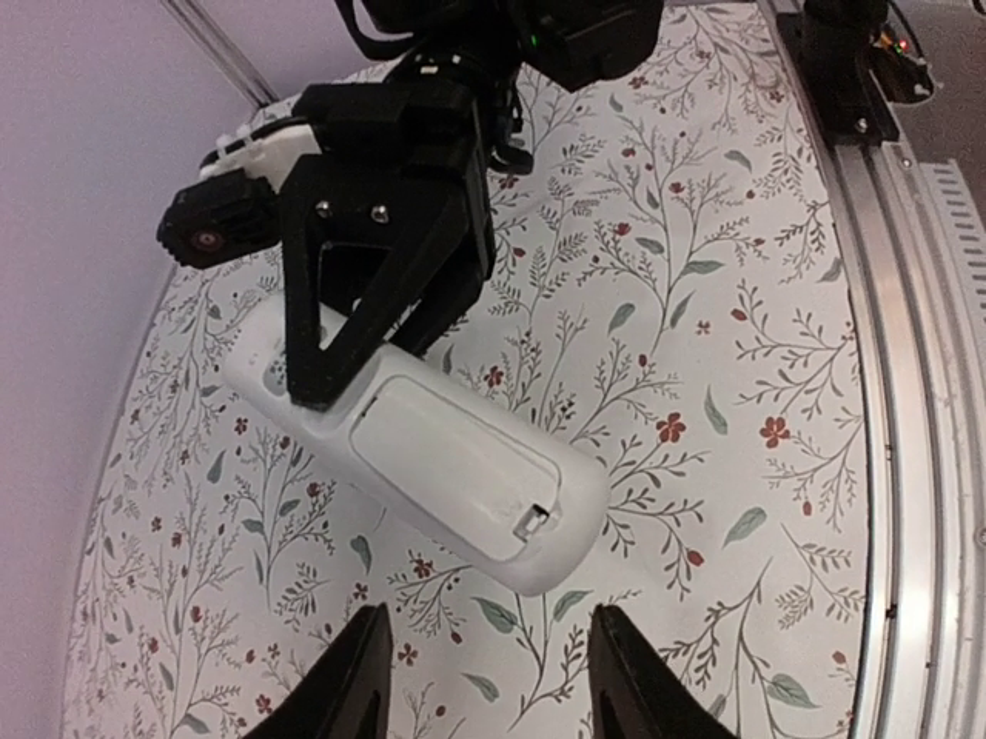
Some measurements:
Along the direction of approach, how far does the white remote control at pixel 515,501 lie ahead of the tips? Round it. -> roughly 5 centimeters
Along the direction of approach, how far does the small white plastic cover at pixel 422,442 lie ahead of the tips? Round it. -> roughly 6 centimeters
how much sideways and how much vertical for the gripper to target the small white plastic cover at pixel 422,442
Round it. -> 2 centimeters left and 0 centimeters up
